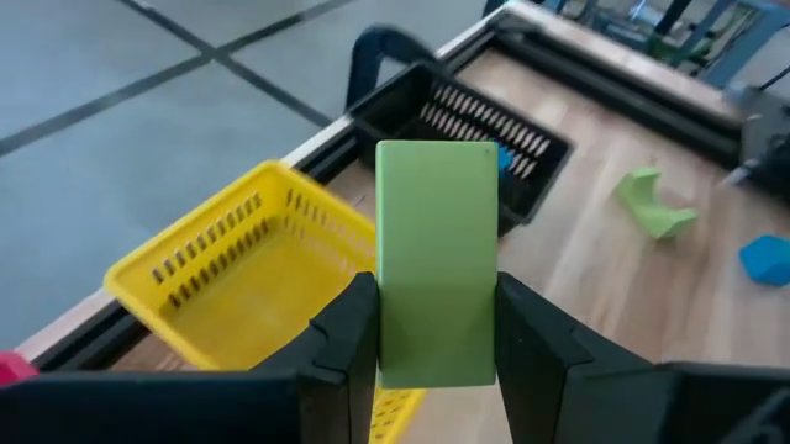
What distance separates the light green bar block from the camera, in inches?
4.0

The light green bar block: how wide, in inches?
1.2

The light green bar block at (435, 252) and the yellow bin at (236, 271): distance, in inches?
7.6

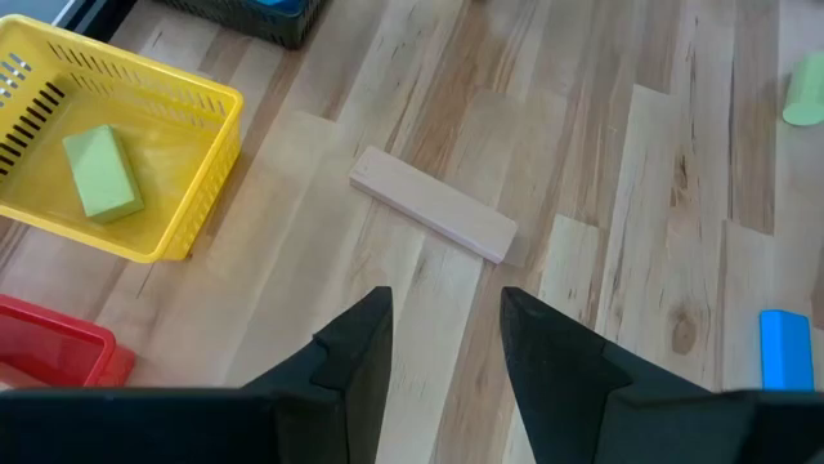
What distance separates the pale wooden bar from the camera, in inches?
11.4

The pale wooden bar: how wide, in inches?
1.3

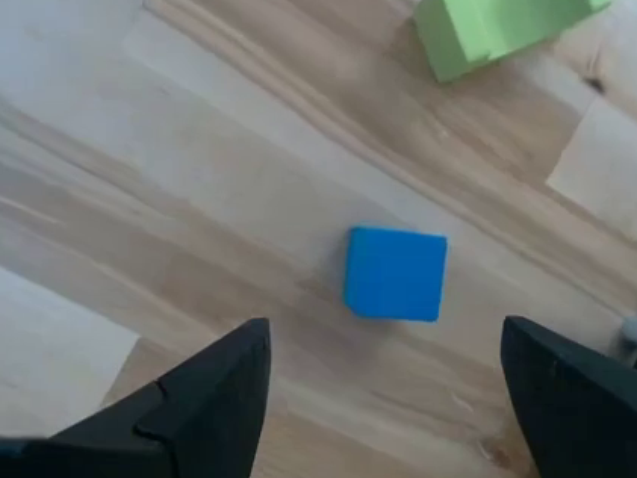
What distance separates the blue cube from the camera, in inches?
6.7

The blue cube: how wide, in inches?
1.4

